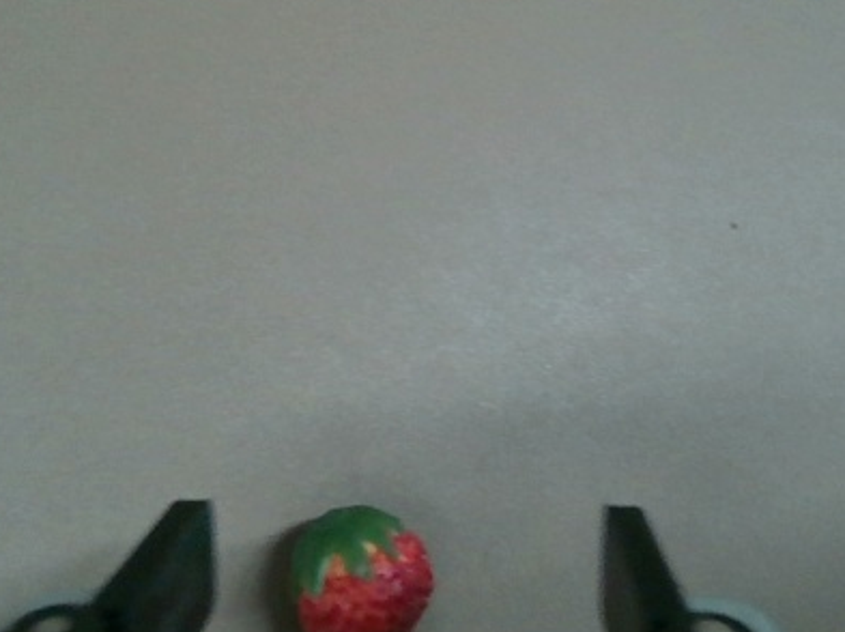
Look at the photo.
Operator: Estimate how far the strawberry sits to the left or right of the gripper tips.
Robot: Left by 0.011 metres.
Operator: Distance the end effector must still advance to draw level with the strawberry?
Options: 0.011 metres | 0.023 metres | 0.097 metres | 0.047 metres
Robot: 0.011 metres
